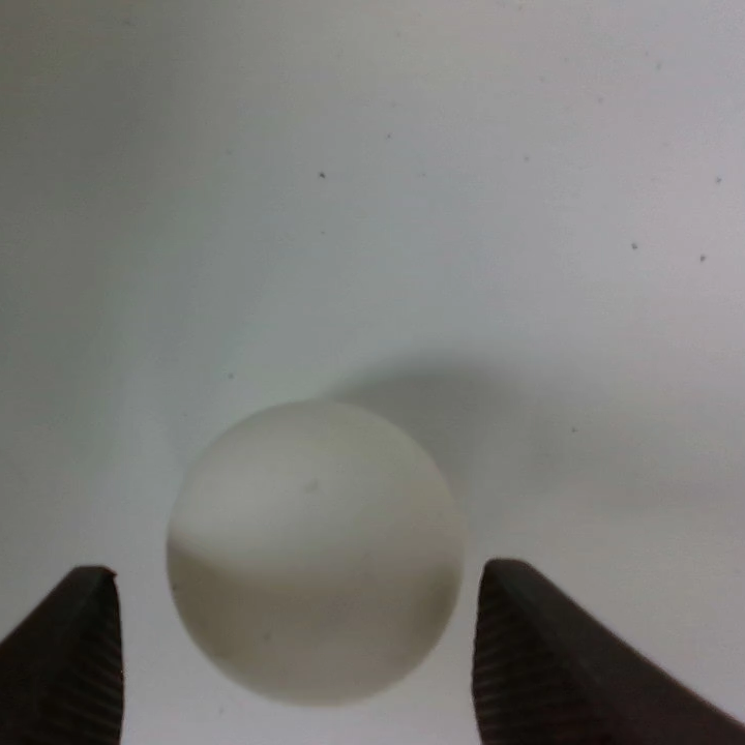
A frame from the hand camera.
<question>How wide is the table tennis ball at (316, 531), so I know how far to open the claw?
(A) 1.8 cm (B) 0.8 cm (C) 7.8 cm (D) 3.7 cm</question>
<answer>(D)</answer>
